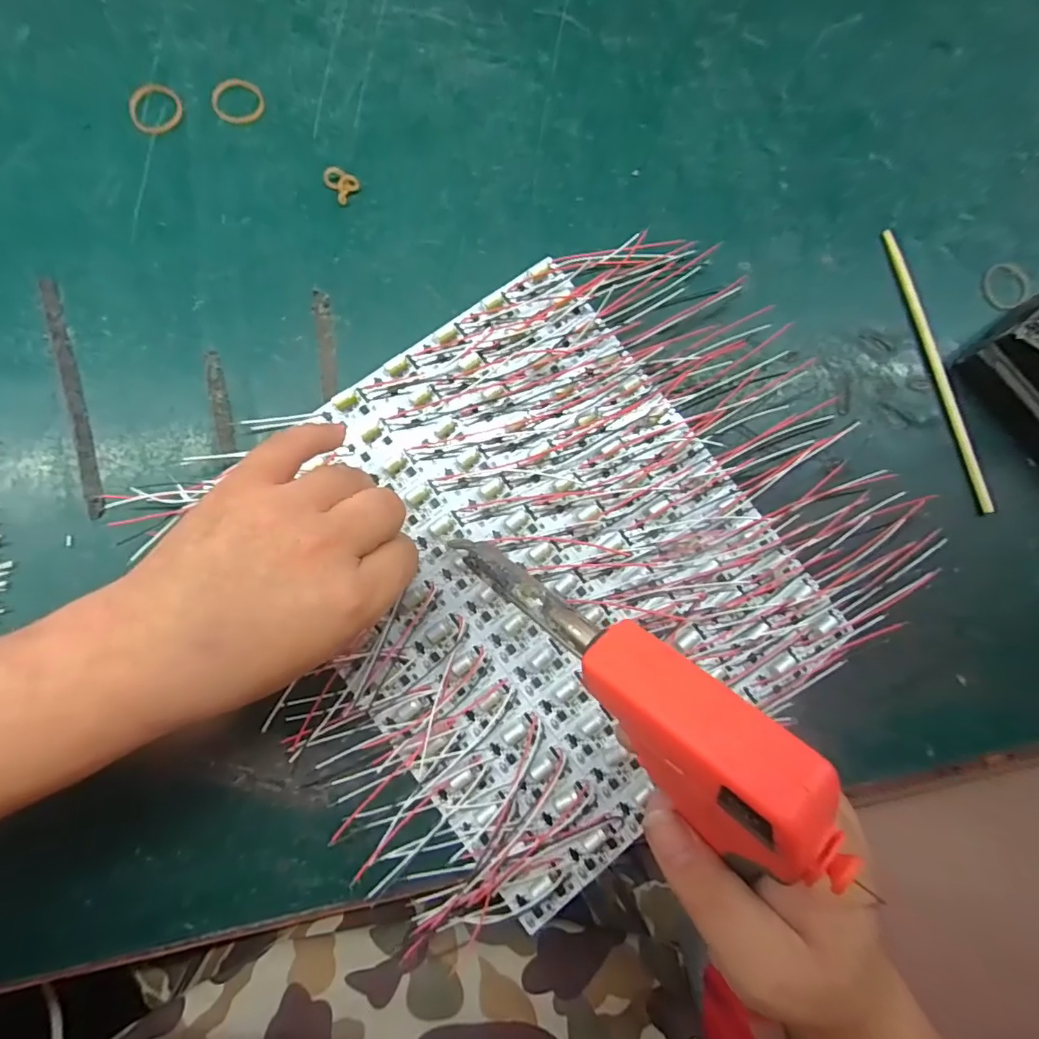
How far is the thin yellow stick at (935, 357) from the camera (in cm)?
32.7
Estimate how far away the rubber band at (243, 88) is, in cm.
31.1
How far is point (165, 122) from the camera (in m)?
0.303
